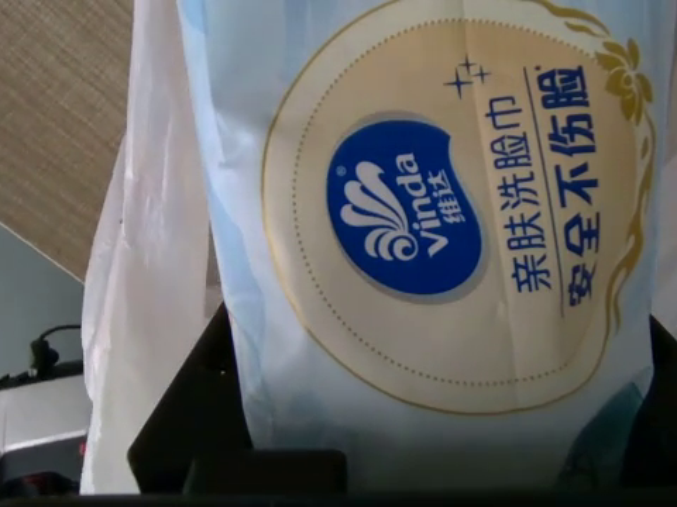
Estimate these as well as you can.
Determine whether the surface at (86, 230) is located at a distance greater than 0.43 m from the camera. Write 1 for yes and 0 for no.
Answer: 0
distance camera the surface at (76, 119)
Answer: Roughly 0.217 m.
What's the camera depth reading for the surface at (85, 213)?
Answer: I'd say 0.222 m.
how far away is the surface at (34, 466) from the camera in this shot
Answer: Around 0.823 m.
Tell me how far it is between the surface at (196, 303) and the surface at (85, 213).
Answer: Roughly 0.074 m in a straight line.
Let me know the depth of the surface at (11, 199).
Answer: Roughly 0.217 m from the viewpoint.
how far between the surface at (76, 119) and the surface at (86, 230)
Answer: ~0.051 m
